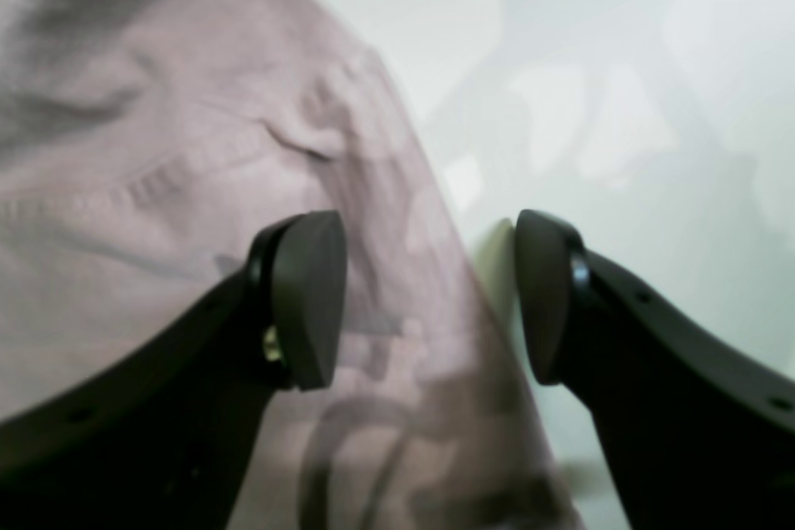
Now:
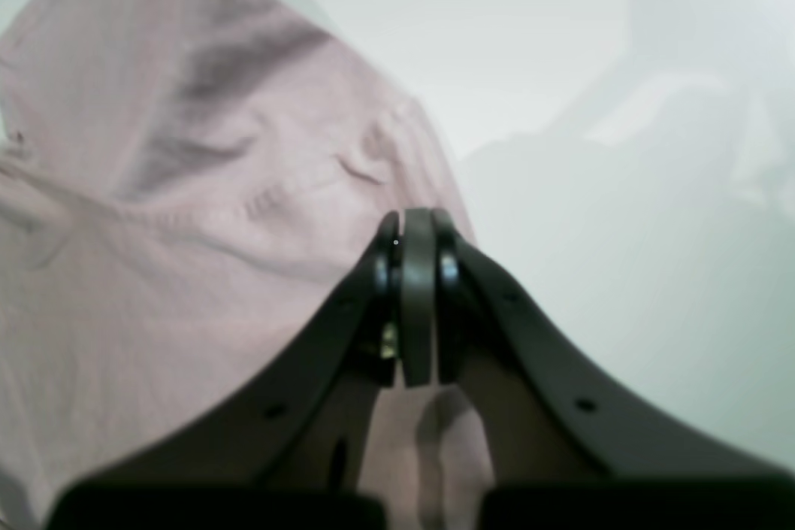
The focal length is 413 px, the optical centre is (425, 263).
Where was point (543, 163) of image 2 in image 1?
[549, 133]
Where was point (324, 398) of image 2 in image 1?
on the gripper
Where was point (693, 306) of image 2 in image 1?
[706, 298]
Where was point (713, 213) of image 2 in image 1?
[736, 195]
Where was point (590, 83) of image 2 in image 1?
[611, 32]
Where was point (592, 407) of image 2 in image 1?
on the gripper
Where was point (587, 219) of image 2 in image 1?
[598, 203]
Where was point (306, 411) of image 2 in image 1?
on the gripper
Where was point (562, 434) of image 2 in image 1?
on the gripper
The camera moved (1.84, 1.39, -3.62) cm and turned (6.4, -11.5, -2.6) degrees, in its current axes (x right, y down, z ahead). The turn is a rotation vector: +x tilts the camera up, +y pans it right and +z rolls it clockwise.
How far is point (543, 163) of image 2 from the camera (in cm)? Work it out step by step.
Same point in image 1: (549, 133)
Lens distortion: small
Without the rotation = (549, 133) rotated by (-6.4, 11.5, 2.6) degrees = (647, 181)
Disparity in x = 647 - 543 = 104 px
Pixels from centre = 647 - 425 = 222 px
Depth = (focal length × move right - pixels from centre × move ahead) / disparity = (413 × 1.84 - 222 × (-3.62)) / 104 = (759.92 - (-803.64)) / 104 = 1563.56 / 104 = 15.0 cm
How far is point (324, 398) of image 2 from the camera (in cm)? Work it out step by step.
Same point in image 1: it moves with the camera, so can't triangulate
Estimated depth ≈ 6.1 cm
